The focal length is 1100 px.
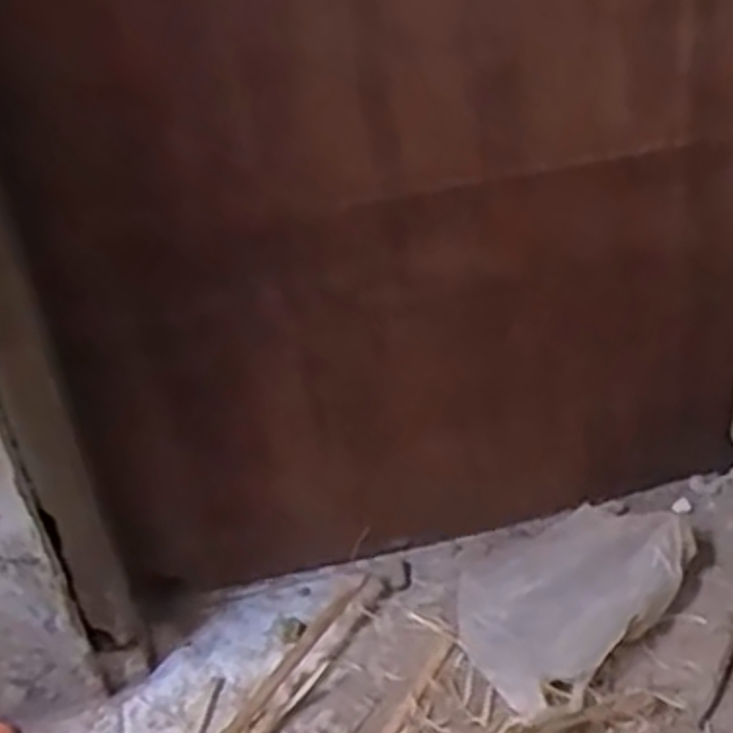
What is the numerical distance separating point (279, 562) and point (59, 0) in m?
0.73

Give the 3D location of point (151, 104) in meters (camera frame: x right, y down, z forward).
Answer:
(-0.199, -0.245, 1.074)

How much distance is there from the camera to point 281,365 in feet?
4.15

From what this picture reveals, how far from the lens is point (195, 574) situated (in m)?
1.43

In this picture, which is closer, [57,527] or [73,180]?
[73,180]

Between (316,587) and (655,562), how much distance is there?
0.45m

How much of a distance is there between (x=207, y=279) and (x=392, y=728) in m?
0.54

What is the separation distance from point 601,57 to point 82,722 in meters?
0.96

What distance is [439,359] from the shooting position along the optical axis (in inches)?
51.43

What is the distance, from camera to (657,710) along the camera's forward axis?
1.20 meters

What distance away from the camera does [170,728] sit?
1.30 metres

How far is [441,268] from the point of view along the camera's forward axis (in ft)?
4.12

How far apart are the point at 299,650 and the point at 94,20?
71.6 cm

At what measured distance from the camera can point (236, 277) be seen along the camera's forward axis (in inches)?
47.47

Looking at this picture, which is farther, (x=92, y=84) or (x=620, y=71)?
(x=620, y=71)

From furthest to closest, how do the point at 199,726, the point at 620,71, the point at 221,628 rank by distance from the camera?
the point at 221,628
the point at 199,726
the point at 620,71

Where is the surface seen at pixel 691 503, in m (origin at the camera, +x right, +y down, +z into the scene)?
(0.450, 0.190, 1.475)

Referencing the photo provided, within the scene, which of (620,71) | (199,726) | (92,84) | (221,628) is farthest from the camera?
(221,628)

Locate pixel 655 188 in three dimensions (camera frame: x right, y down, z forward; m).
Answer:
(0.335, -0.206, 1.250)

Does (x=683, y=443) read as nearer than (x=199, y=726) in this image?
No

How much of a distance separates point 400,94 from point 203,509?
0.56 metres

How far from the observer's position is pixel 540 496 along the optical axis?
1.48 m

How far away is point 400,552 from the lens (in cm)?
146.5
